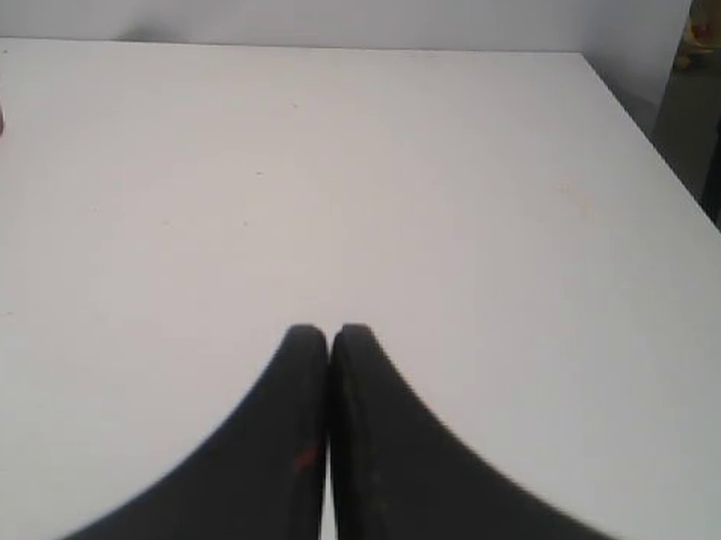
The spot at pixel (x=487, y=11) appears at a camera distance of 67.4 cm.
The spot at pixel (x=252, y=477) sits 7.4 cm from the camera.
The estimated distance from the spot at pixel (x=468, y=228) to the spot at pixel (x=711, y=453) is 18.3 cm.
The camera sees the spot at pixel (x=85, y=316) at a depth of 38.0 cm.
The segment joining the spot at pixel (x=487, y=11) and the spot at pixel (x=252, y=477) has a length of 66.5 cm.
